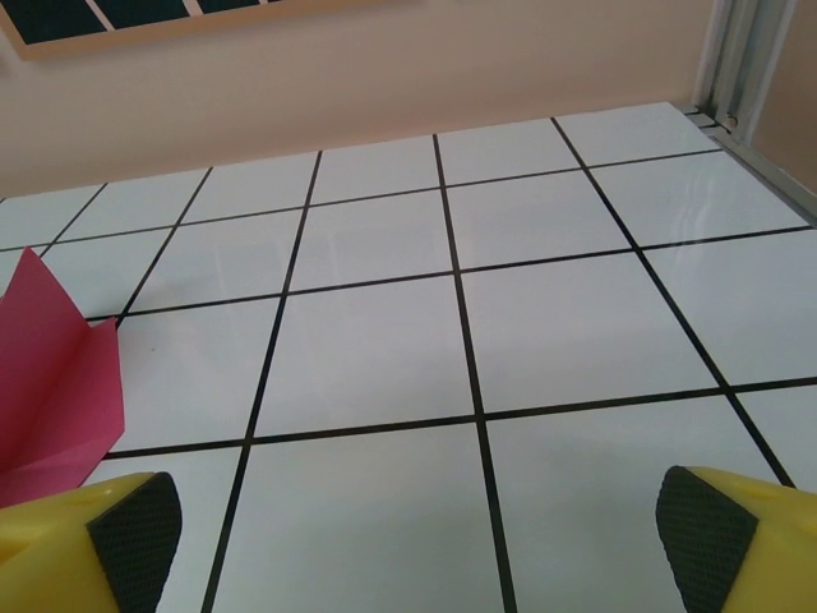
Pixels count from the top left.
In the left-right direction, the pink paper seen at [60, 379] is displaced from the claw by 185 mm left.
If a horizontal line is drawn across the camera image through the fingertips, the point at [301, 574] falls below it.
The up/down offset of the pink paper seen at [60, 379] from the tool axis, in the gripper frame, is 76 mm down.
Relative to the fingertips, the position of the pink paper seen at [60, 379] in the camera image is higher.
